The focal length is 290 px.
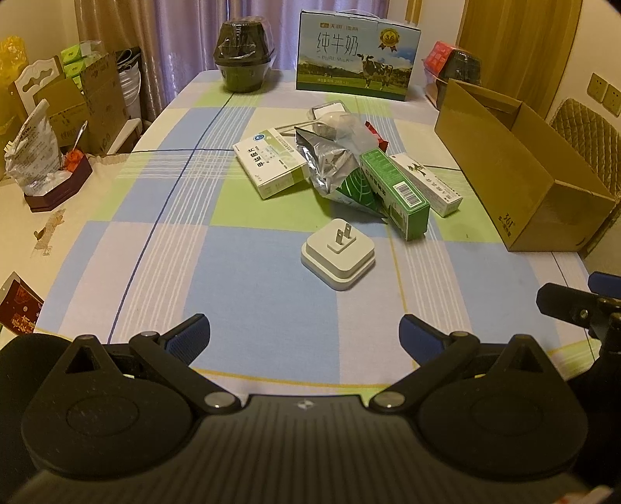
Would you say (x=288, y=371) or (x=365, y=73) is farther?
(x=365, y=73)

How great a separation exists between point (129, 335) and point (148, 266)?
0.08 metres

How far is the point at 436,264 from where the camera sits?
320mm

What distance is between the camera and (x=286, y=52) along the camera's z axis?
1.30 metres

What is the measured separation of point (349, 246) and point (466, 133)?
0.35m

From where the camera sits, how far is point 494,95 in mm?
459

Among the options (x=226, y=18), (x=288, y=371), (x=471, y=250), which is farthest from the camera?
(x=226, y=18)

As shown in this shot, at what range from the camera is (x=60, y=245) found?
545 millimetres

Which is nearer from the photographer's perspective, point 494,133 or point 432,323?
point 432,323

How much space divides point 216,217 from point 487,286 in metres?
0.35

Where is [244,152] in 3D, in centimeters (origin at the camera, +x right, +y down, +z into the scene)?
(-8.8, -13.5, 39.4)

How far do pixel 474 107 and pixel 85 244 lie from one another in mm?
639

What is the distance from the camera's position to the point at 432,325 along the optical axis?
27.1 cm

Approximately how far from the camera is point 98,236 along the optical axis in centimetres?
31.0

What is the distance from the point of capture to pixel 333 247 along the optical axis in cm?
29.1

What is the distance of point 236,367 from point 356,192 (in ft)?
0.77

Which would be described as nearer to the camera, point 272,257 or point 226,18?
point 272,257

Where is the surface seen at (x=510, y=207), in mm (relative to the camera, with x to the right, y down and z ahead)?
(297, -58, 341)

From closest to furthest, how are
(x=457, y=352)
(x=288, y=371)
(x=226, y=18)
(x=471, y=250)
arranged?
1. (x=457, y=352)
2. (x=288, y=371)
3. (x=471, y=250)
4. (x=226, y=18)

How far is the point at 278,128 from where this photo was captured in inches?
19.06

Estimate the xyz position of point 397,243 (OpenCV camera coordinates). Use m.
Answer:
(0.110, -0.004, 0.335)

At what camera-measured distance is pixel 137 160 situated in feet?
1.35

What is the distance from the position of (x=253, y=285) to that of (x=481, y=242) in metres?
0.30
